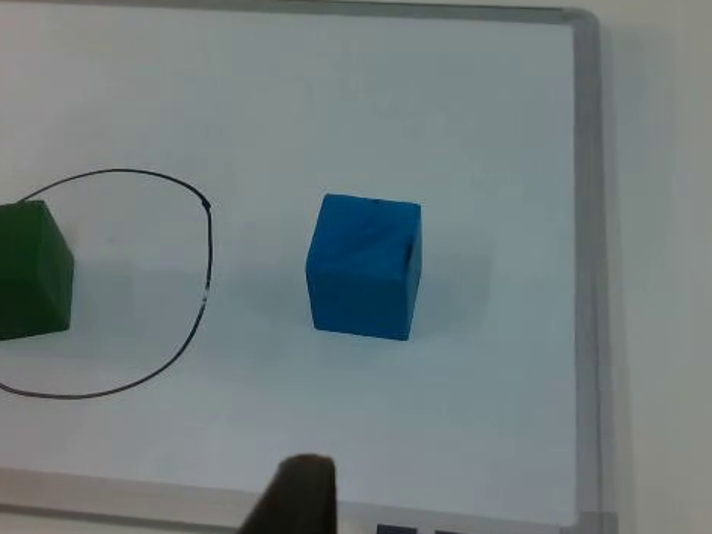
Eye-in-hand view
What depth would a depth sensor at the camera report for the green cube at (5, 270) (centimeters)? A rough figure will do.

About 44 cm.

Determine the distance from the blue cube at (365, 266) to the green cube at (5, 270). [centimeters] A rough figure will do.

That's roughly 17 cm.

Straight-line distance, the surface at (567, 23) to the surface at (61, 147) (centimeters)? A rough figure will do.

They're about 34 cm apart.

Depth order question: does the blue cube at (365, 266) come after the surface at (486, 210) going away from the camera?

No.

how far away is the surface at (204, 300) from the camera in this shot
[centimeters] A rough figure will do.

It's about 49 cm away.

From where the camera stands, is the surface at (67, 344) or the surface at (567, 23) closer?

The surface at (67, 344) is closer.

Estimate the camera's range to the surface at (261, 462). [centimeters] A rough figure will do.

It's about 43 cm away.

